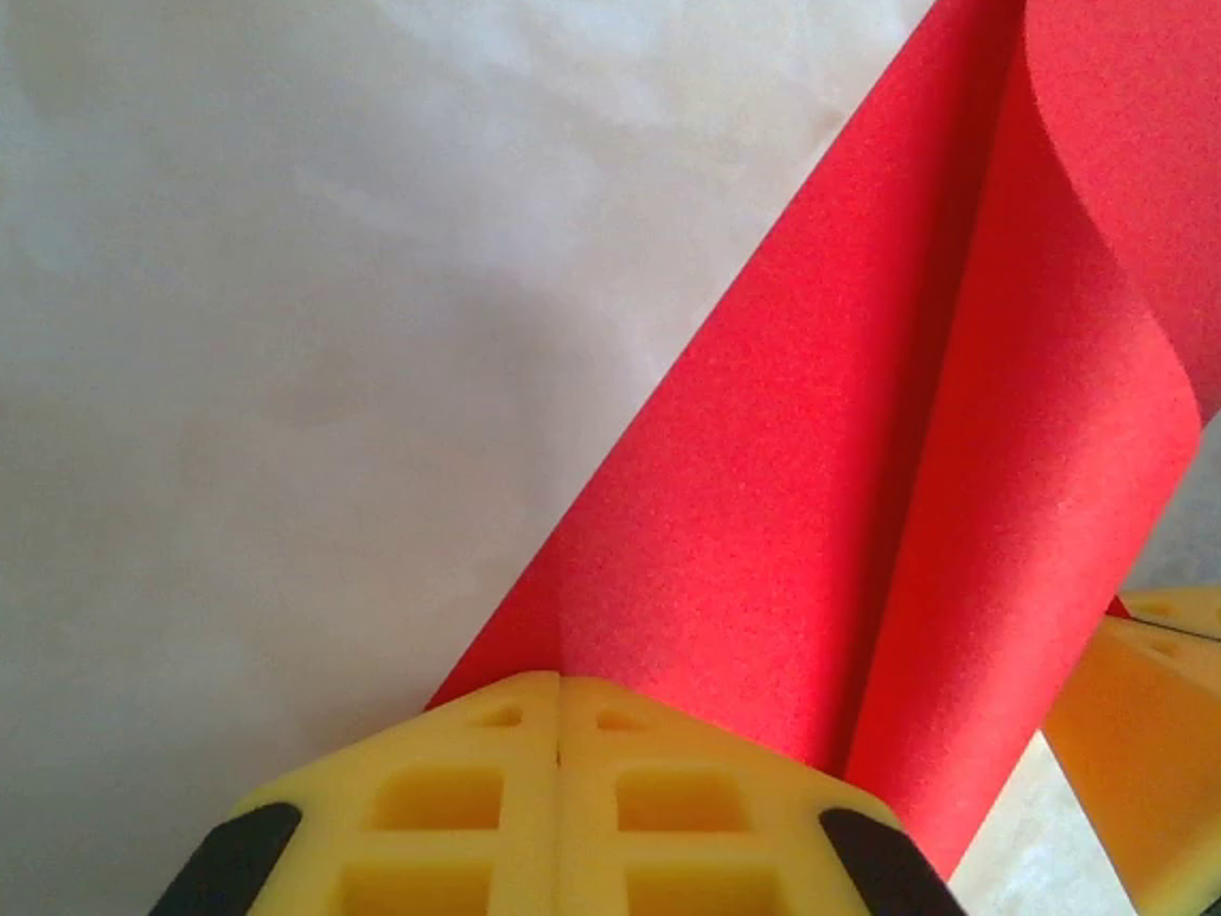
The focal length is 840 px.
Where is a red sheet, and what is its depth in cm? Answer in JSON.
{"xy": [854, 543], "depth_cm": 10.3}
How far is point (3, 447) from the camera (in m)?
0.061
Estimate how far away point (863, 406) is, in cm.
9.6
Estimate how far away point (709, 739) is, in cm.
7.5
